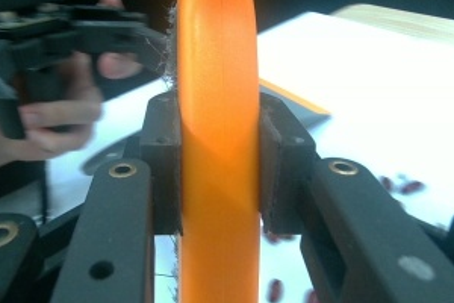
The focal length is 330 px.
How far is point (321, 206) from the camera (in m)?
0.069
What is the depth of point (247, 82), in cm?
8.3
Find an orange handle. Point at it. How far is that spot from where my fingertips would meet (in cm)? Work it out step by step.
Where the fingertips would meet: pixel (214, 141), depth ~ 11.2 cm
Orange handle: pixel (217, 17), depth ~ 7.7 cm
Forward = object depth - fingertip depth = 7.7 - 11.2 = -3.5 cm
Right of the fingertips ~ -0.2 cm
Down from the fingertips ~ -3.1 cm
Distance = sqrt(forward**2 + right**2 + down**2) = sqrt((-3.5)**2 + (-0.2)**2 + (-3.1)**2) = 4.7 cm
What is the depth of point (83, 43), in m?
0.224
